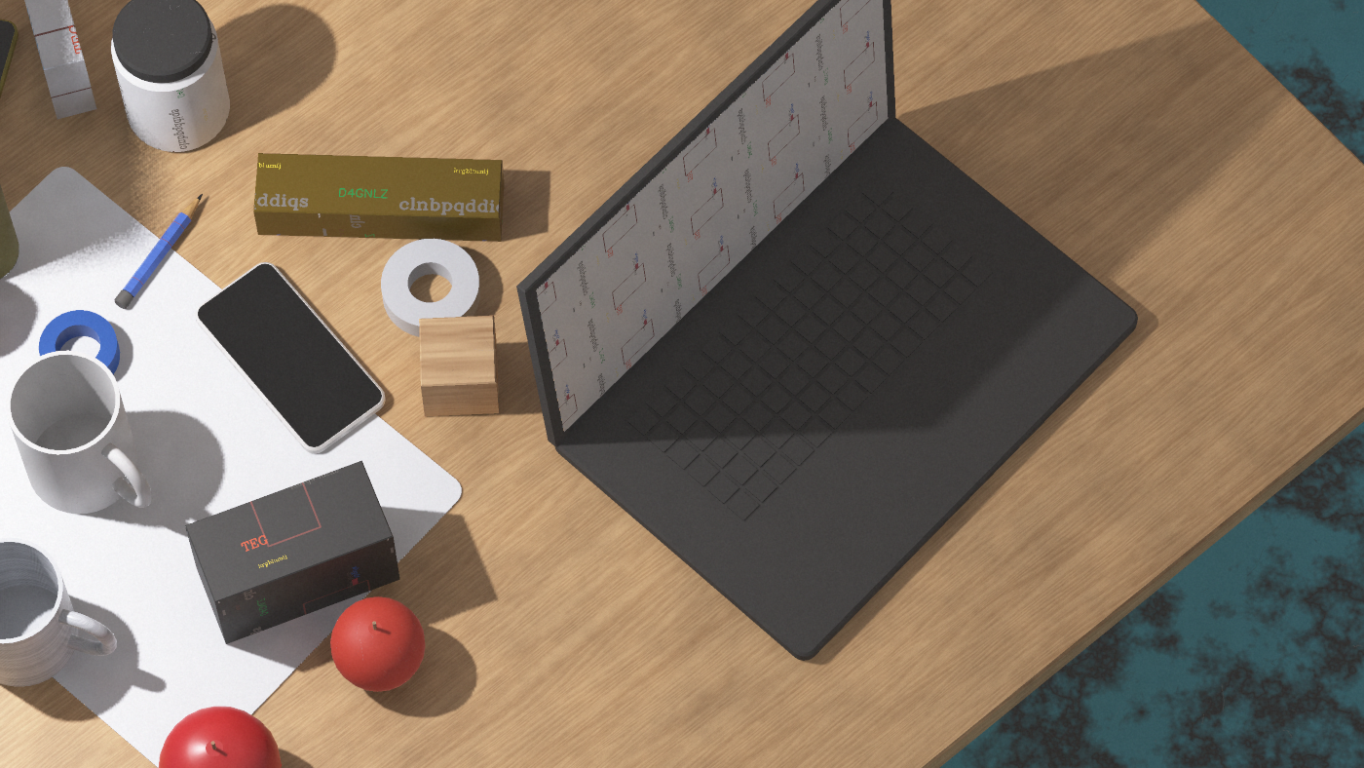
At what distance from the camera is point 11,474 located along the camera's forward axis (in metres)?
2.967

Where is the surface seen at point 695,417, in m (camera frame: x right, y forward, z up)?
(0.009, 2.974, -0.024)

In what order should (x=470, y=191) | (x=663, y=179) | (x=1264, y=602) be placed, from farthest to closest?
(x=1264, y=602)
(x=470, y=191)
(x=663, y=179)

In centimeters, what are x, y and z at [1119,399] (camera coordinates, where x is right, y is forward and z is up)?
(31.0, 299.5, -1.1)

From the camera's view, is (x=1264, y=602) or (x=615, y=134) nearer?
(x=615, y=134)

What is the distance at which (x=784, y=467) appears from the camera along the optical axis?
2958mm

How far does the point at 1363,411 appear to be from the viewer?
2993 millimetres

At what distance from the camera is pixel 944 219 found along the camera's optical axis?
3.041 meters

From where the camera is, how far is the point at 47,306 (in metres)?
3.022

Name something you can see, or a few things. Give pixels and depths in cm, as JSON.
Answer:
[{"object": "box", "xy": [60, 57], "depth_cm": 302.3}, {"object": "pencil", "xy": [156, 255], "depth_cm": 302.8}]

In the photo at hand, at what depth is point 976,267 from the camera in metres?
3.023

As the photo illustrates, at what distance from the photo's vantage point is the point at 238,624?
2.891m

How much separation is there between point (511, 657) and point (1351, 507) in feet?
3.510

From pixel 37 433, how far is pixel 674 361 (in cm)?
45.1

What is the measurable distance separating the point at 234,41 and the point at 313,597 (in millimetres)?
458

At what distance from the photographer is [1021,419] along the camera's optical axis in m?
2.975

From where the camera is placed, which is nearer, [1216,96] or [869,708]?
[869,708]

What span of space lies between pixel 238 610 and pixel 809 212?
0.510 metres
